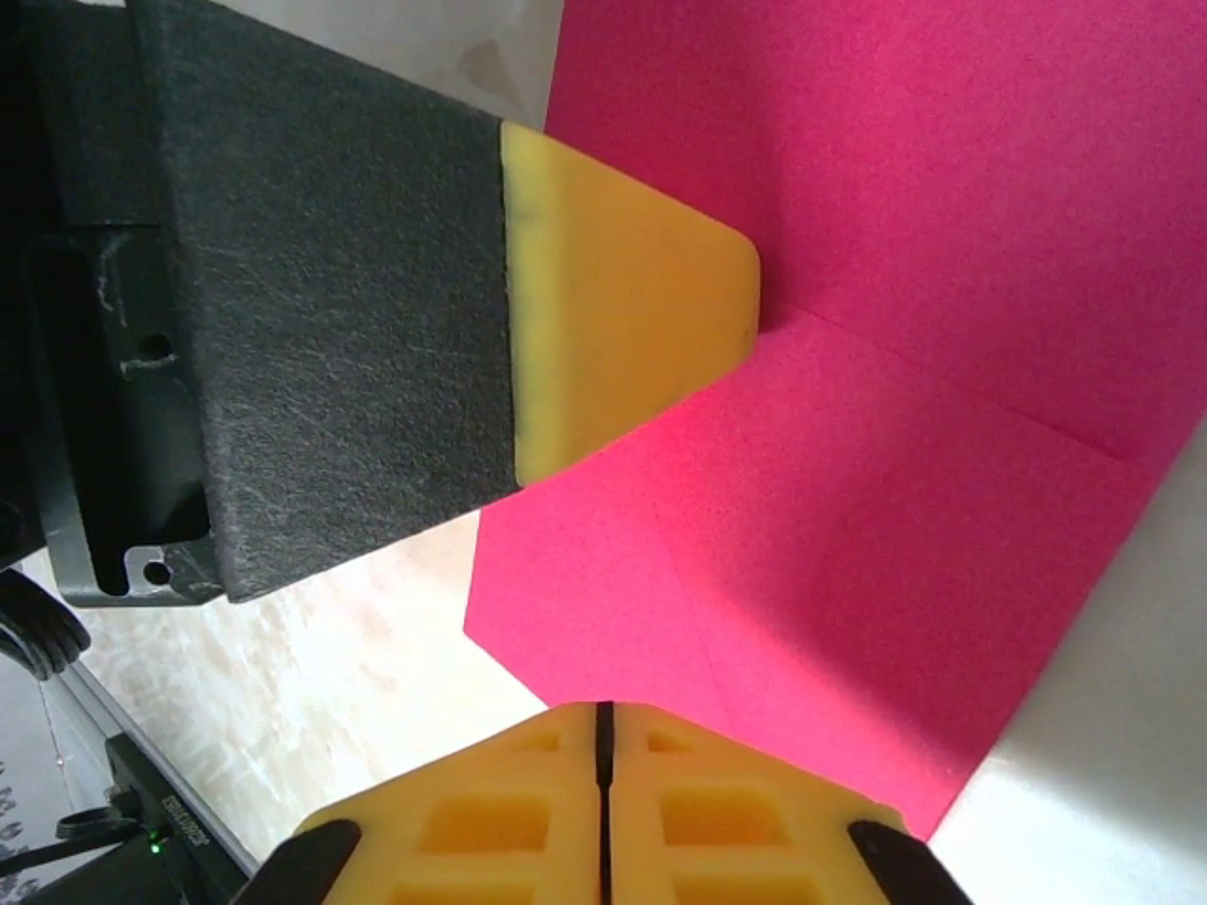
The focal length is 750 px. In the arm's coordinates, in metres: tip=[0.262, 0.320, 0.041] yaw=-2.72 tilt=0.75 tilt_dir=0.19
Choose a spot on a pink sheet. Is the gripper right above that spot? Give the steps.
Pink sheet: at (836, 564)
Spot straight below the gripper: (740, 644)
Offset right in the picture ≈ 0.014 m
Offset up in the picture ≈ 0.018 m
Picture right, in the arm's axes = (cos(yaw), sin(yaw)) = (cos(-2.72), sin(-2.72)) = (-0.912, -0.409)
Picture up, in the arm's axes = (-sin(yaw), cos(yaw)) = (0.409, -0.912)
Move = offset right × picture right + offset up × picture up = 0.014 × (-0.912, -0.409) + 0.018 × (0.409, -0.912) = (-0.005, -0.022) m
Goal = tip + move = (0.262, 0.320) + (-0.005, -0.022) = (0.257, 0.298) m
Length of the move = √((-0.005)² + (-0.022)²) = 0.023 m
Lined up (within 0.02 m)? 0.023 ≥ 0.02, so no
